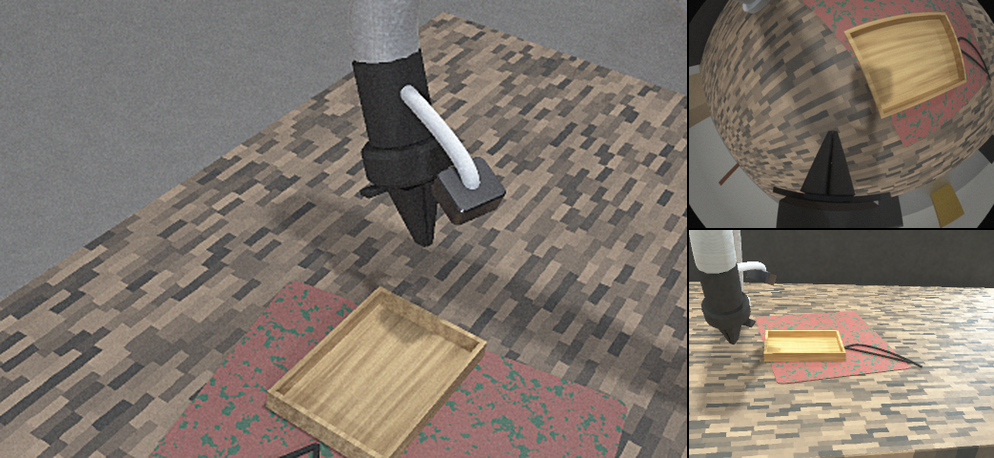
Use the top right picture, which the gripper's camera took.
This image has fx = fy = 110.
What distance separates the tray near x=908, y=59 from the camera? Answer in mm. around 112 millimetres
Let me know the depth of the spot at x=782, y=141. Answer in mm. around 196 millimetres
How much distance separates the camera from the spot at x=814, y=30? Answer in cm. around 11.8 centimetres
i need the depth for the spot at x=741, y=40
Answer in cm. around 12.7 centimetres
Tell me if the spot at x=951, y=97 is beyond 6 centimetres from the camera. yep
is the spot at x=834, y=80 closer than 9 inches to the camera yep
